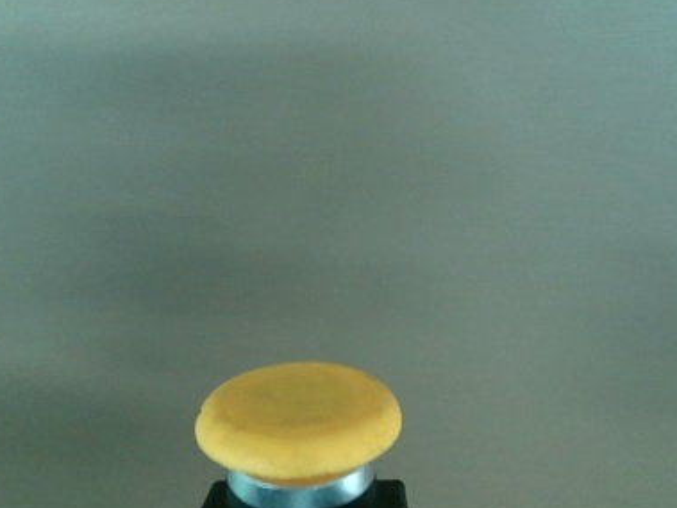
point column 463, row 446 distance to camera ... 36 cm
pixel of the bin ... Not in view
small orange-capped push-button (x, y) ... column 300, row 426
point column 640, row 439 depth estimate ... 34 cm
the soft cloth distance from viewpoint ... Soft cloth not visible
